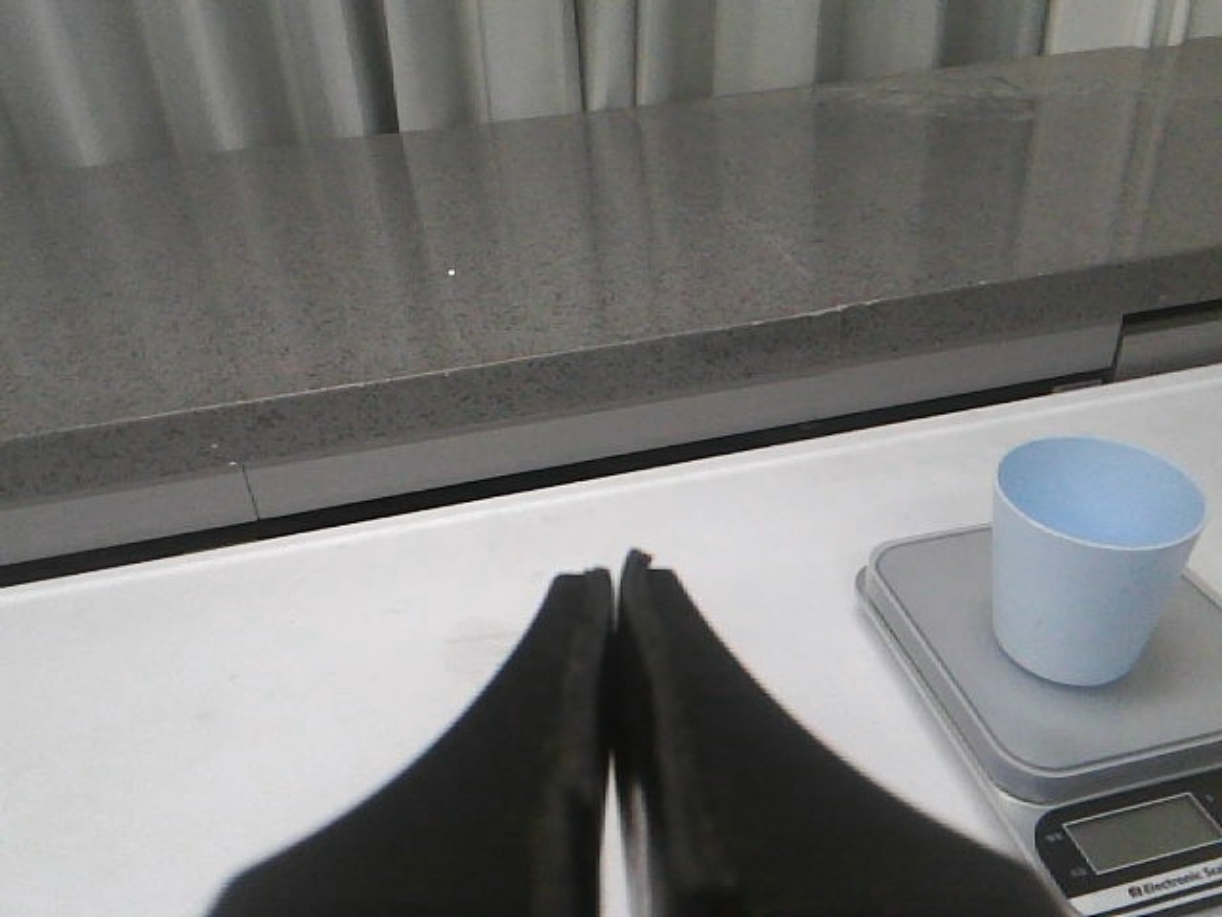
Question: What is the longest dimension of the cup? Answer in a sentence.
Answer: The overall length of the cup works out to 9.8 centimeters.

